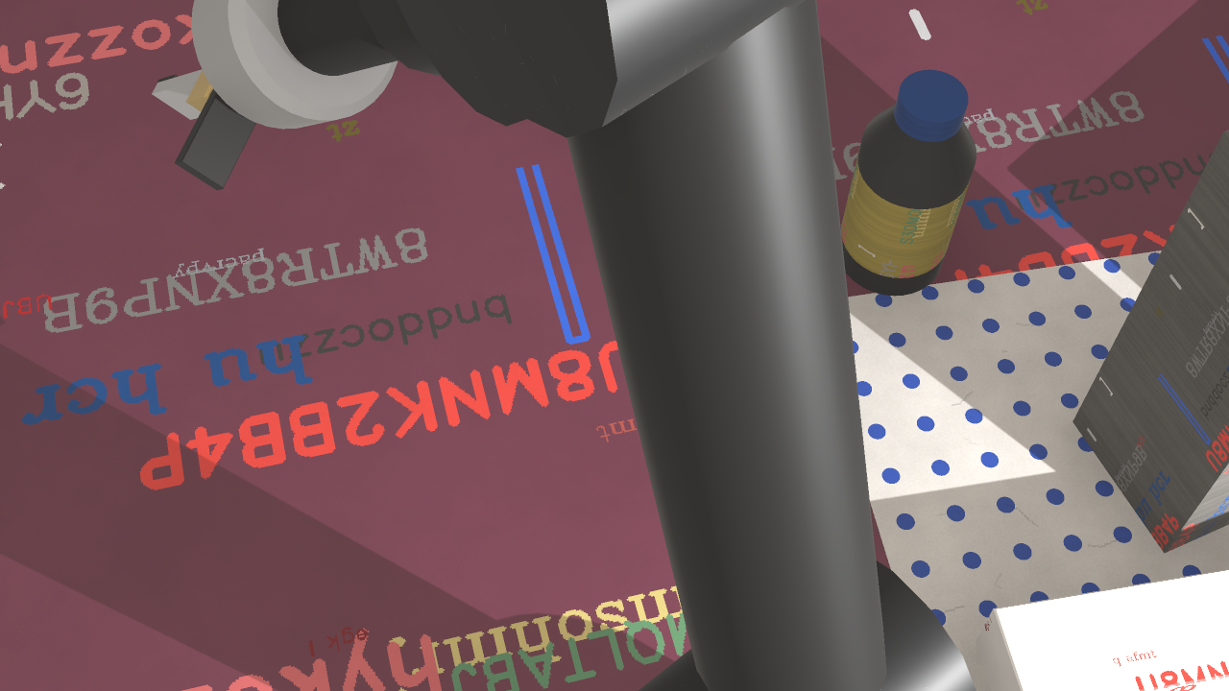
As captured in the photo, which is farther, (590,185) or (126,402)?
(126,402)

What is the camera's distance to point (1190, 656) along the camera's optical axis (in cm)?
64.8

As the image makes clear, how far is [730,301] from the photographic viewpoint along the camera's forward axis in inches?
14.02

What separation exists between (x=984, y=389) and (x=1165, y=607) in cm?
14.0

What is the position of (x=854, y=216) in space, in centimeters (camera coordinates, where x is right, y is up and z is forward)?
(11.2, 6.0, 75.8)

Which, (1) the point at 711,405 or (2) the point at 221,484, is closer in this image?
(1) the point at 711,405

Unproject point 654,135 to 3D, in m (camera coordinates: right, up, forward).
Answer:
(0.008, 0.042, 0.327)

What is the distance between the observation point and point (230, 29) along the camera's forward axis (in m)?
0.566

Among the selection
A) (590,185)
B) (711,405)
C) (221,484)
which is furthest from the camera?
(221,484)

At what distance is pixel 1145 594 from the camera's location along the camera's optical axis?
663mm

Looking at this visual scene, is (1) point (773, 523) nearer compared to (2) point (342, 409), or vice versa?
(1) point (773, 523)

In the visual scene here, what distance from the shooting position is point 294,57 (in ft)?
1.893

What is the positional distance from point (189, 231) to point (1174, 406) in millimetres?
463

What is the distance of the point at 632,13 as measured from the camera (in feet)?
0.918

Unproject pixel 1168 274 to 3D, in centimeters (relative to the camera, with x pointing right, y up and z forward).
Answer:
(21.7, 2.8, 63.6)

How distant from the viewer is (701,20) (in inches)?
11.51

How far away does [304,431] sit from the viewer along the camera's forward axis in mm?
737

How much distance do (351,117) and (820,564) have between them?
0.487 m

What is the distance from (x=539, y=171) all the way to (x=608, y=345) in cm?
11.0

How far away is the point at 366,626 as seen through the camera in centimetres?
68.7

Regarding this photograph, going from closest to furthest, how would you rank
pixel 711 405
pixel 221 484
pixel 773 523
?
pixel 711 405
pixel 773 523
pixel 221 484

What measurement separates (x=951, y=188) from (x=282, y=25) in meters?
0.308

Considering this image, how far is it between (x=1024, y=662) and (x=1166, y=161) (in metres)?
0.313
